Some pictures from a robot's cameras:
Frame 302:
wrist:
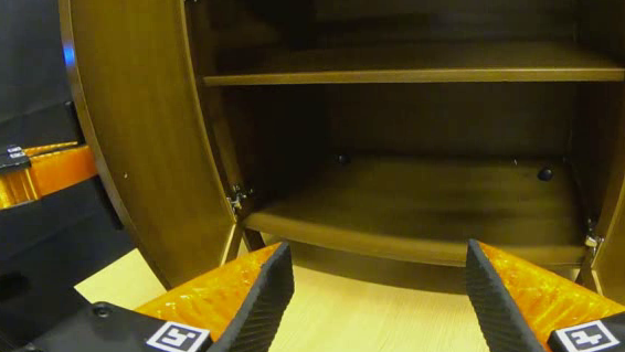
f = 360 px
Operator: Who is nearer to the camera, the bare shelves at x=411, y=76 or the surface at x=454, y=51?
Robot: the bare shelves at x=411, y=76
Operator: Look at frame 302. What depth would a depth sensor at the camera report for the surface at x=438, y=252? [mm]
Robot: 465 mm
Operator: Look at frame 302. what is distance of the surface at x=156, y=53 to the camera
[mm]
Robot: 379 mm
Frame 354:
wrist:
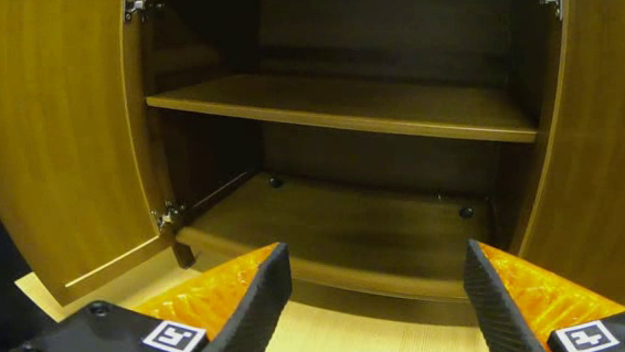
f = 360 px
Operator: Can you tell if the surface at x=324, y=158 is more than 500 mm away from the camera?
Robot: yes
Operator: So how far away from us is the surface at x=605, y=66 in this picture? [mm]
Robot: 166 mm
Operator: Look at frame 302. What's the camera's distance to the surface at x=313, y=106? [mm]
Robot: 734 mm
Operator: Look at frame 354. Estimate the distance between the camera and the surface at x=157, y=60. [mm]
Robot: 473 mm
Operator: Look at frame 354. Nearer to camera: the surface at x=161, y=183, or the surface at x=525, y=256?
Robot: the surface at x=525, y=256
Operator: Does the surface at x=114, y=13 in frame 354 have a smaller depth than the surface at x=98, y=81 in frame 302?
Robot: no
